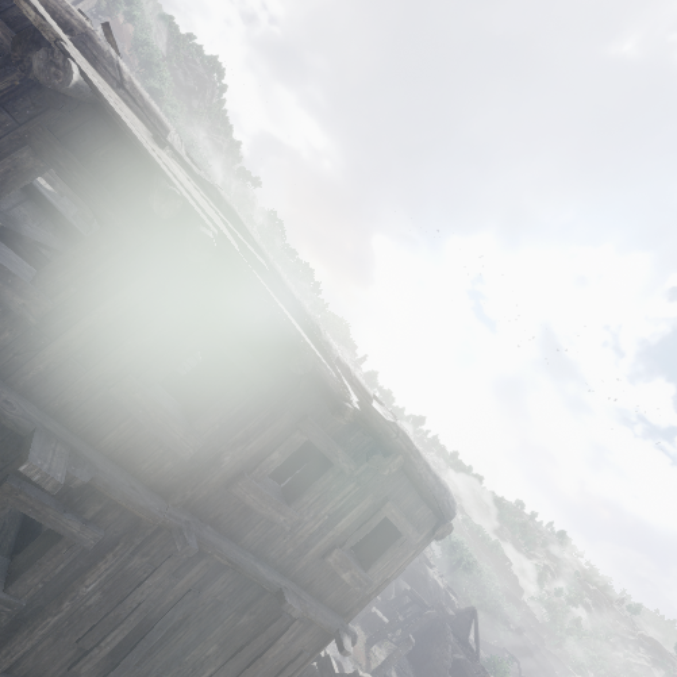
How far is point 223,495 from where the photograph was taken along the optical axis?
19.7 ft

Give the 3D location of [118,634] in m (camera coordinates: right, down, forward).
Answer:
(-2.94, 3.89, 5.91)

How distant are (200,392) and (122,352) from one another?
2944 millimetres

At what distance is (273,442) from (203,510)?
4.20ft

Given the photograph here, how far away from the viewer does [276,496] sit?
642cm

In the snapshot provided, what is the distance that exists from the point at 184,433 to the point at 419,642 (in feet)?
142

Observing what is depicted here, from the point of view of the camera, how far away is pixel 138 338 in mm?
4703

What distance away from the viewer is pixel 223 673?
727cm

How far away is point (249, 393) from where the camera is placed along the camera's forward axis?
18.2 ft

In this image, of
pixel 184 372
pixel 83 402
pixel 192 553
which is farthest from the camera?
pixel 184 372

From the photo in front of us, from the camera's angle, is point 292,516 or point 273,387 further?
point 292,516

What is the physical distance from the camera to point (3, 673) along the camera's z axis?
5449 millimetres

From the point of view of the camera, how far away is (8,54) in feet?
10.9

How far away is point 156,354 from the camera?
486 centimetres

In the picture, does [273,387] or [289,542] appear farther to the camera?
[289,542]

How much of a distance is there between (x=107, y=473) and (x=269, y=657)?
4731mm

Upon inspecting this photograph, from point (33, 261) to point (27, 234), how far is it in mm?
504

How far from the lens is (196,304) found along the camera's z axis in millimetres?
4855

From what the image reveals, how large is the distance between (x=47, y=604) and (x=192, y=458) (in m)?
2.41

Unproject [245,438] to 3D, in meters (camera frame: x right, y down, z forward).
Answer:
(-1.25, 1.29, 5.76)

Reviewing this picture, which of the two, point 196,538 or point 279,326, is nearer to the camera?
point 279,326

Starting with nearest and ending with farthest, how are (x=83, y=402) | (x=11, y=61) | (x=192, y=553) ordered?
(x=11, y=61)
(x=83, y=402)
(x=192, y=553)

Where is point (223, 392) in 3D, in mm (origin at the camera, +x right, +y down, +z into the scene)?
(-1470, 663, 5458)
